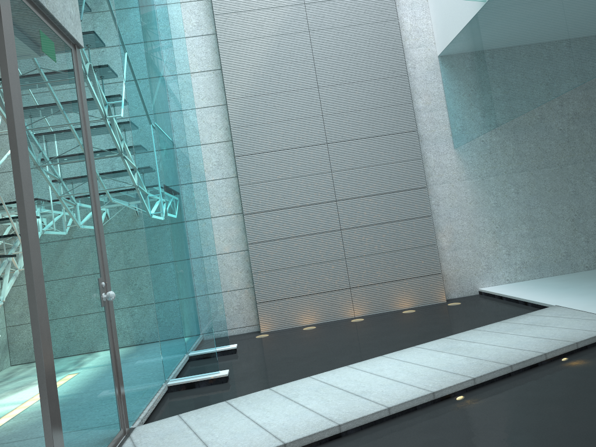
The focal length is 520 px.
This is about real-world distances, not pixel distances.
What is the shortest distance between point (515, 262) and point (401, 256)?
1.34 metres

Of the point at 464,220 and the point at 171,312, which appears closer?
the point at 171,312

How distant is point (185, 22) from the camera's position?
225 inches

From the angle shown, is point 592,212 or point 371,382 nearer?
point 371,382

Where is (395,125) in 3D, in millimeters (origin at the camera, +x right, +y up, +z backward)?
(1055, 868, -5581)

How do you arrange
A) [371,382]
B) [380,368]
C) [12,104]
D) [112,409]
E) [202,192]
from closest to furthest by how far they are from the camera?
[12,104] < [112,409] < [371,382] < [380,368] < [202,192]

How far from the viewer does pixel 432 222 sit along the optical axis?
552 centimetres

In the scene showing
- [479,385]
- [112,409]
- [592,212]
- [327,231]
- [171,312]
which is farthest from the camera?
[592,212]

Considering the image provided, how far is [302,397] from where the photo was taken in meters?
2.77

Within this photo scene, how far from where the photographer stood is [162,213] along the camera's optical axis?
368 cm

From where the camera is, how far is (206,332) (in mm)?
3634

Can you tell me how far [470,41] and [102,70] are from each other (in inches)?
137

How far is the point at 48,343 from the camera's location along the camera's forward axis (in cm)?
189

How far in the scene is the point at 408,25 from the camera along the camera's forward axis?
5.86 m

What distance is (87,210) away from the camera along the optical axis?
8.36 feet

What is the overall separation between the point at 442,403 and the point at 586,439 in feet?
2.36

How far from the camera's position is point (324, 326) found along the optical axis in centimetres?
518

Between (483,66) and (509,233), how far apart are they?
6.48 ft

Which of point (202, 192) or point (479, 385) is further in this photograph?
point (202, 192)

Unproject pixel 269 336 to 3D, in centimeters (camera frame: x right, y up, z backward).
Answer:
(-28, -129, -507)

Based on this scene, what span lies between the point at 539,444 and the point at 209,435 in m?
1.42

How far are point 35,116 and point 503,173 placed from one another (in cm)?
501

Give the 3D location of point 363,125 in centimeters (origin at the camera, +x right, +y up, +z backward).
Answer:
(71, 86, -556)
